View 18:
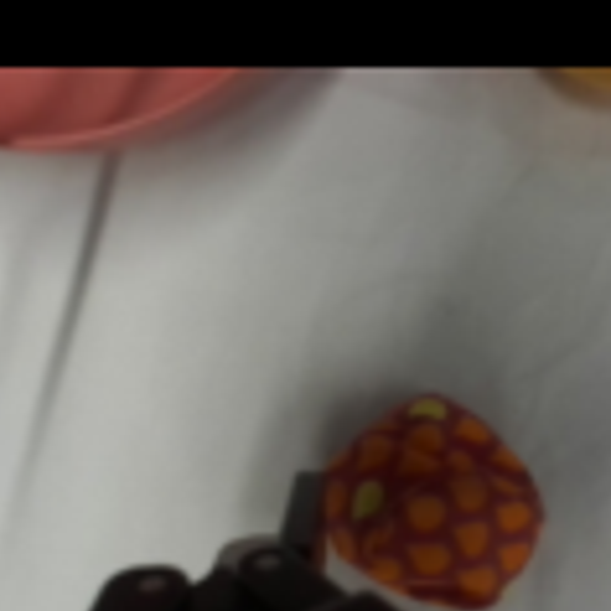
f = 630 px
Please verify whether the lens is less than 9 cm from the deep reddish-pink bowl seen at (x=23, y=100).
No
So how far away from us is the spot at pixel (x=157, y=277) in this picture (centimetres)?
22 cm
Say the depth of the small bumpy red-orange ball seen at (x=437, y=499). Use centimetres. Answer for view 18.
16 cm
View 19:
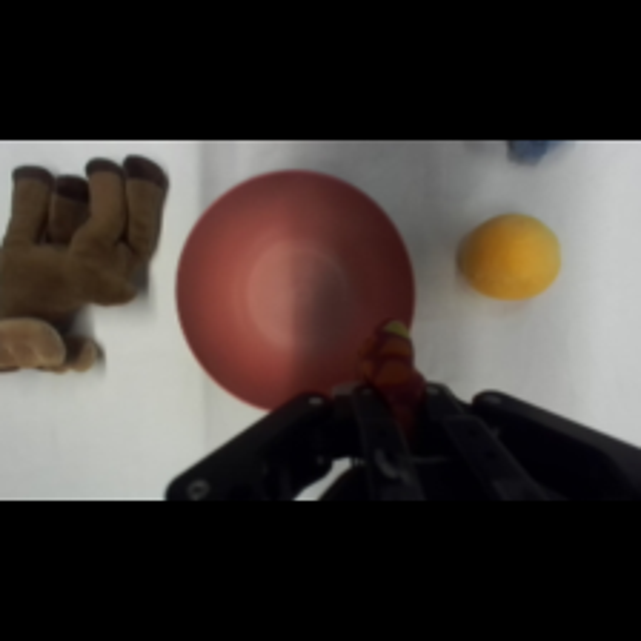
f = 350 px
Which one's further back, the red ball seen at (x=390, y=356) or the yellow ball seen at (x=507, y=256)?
The yellow ball
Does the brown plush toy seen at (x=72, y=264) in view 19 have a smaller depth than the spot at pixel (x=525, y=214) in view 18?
No
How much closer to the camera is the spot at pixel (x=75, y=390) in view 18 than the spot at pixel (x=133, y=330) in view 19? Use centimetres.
10 cm
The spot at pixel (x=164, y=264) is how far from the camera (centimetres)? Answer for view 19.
32 cm
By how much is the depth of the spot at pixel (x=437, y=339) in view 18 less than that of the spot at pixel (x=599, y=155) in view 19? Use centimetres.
7 cm
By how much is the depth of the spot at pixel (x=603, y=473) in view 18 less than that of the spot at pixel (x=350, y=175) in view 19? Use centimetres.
9 cm
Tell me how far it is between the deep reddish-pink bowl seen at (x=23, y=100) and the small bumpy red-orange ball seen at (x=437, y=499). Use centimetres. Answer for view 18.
17 cm
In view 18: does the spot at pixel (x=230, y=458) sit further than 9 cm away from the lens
Yes
